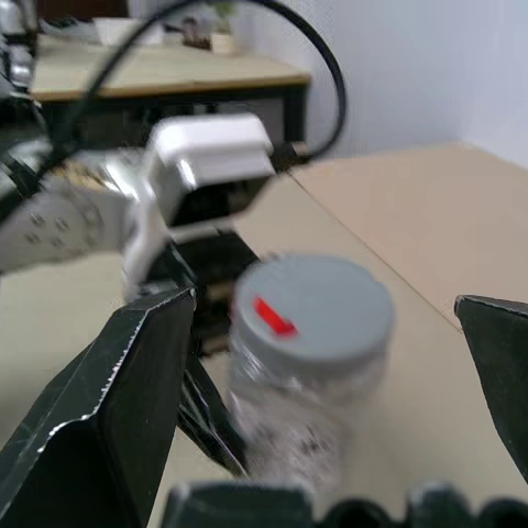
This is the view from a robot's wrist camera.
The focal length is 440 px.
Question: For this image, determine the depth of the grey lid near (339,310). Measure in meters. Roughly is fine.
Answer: About 0.14 meters

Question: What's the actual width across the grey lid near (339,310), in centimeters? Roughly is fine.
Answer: About 5 centimeters

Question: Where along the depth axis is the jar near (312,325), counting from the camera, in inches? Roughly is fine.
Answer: About 5 inches

